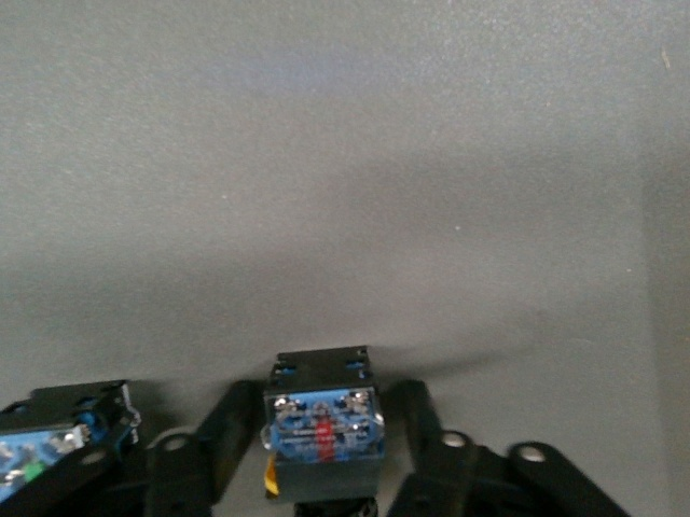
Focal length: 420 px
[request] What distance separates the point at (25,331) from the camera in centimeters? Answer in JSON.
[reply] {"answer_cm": 14.3}
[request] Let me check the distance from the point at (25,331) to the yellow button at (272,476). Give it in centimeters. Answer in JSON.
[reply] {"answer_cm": 9.9}
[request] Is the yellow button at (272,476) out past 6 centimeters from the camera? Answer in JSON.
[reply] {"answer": true}
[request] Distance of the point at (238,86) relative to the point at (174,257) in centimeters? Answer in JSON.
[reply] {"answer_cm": 5.9}
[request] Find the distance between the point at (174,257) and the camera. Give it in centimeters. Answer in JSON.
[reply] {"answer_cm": 13.9}
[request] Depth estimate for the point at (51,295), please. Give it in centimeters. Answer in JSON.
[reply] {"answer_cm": 14.0}
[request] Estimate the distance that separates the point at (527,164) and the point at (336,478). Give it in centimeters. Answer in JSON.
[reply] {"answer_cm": 11.8}
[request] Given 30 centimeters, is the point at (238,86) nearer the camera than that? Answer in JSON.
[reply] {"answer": true}
